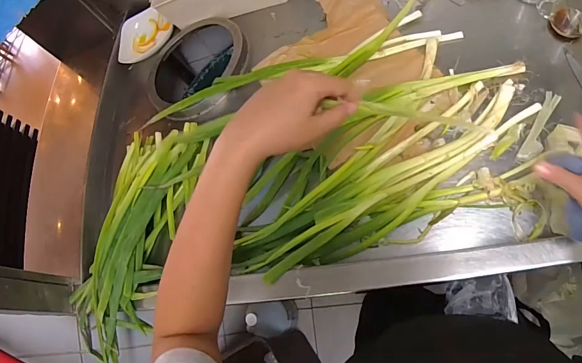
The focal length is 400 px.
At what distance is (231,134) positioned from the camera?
33.8 cm

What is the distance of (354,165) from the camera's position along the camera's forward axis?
0.575 meters

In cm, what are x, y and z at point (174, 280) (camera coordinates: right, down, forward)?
(-11.3, 8.6, 35.0)

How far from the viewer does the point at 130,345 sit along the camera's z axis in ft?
2.472

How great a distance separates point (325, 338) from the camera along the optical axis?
1.302 metres

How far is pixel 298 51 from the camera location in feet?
2.172

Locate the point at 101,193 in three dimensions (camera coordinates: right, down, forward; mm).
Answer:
(-393, 9, 742)

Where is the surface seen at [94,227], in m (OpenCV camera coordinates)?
(-0.394, 0.071, 0.701)

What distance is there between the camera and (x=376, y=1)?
66.3cm

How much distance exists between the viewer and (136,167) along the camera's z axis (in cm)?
70.1

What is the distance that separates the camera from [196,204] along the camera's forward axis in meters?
0.345

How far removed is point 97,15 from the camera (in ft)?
2.583
